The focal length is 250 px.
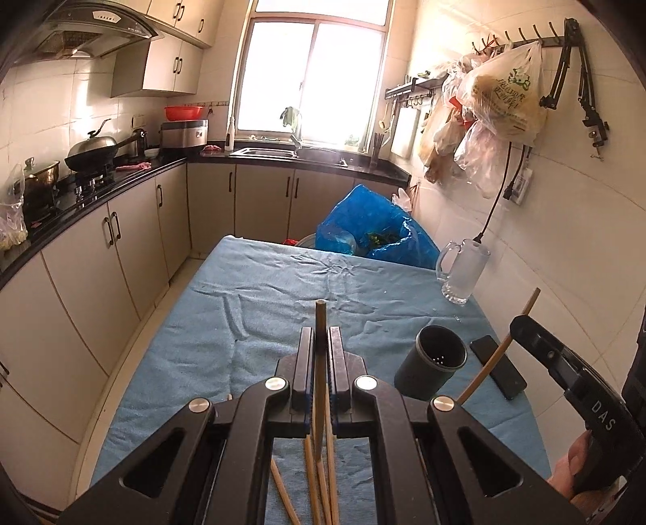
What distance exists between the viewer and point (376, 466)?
1.91 inches

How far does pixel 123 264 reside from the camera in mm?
895

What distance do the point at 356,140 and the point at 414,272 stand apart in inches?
62.47

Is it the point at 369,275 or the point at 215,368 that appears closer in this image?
the point at 215,368

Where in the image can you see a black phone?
[499,366]

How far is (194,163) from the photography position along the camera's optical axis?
53.16 inches

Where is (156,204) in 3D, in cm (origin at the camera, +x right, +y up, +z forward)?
(-89.9, 36.2, 110.9)

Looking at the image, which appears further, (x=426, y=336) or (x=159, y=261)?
(x=159, y=261)

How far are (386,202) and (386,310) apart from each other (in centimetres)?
50.7

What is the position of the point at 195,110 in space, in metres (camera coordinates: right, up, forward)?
(-0.930, 1.183, 1.387)

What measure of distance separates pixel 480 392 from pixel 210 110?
230.9 cm

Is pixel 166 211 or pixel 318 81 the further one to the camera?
pixel 318 81

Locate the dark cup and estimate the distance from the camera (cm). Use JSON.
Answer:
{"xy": [430, 364], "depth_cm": 28.0}

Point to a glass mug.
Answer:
(464, 269)

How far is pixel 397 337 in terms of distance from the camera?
443mm

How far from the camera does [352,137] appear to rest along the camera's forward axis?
5.984ft

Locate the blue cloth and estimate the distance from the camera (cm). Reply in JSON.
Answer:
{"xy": [263, 307], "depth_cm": 44.8}

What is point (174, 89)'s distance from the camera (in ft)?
3.867

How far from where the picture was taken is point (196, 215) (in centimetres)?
155.4

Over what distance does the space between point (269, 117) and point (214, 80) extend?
23.74 inches

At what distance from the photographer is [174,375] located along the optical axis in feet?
0.949
